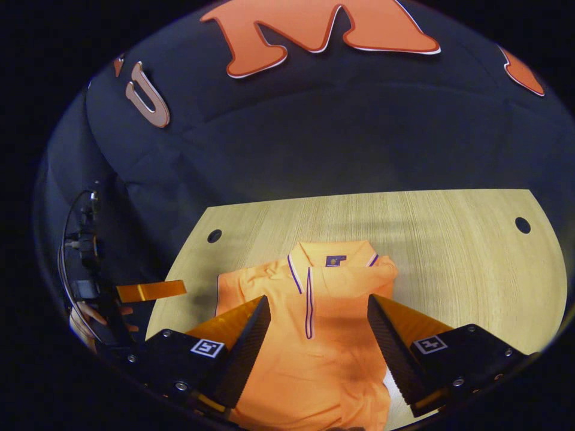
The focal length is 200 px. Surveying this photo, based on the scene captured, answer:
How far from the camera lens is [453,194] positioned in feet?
1.106

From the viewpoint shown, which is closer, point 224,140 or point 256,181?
point 224,140

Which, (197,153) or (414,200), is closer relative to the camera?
(414,200)

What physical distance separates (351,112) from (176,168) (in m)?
0.511

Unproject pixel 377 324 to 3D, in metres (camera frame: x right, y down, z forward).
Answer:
(0.060, 0.086, 0.102)

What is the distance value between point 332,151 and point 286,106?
0.466 feet

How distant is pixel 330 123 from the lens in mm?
316

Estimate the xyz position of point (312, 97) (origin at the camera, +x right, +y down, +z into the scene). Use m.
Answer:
(0.035, -0.234, 0.277)

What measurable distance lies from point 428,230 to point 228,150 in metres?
0.500

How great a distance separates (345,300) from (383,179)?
311mm

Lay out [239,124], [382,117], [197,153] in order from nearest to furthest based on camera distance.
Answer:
1. [382,117]
2. [239,124]
3. [197,153]

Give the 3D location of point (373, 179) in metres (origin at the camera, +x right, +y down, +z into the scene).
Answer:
(0.198, -0.098, 0.409)

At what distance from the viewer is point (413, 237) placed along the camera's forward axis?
31.9 centimetres

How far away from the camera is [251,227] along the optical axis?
50.8 cm

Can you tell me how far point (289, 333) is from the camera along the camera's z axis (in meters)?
0.275

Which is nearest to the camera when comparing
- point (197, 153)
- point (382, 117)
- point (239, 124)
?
point (382, 117)

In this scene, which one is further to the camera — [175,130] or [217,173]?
[217,173]

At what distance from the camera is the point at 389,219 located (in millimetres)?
375

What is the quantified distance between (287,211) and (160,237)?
606 millimetres

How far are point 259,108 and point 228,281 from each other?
412mm

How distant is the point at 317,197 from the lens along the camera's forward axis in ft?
1.675

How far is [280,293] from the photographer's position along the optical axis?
34.2 cm

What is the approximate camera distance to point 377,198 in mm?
432
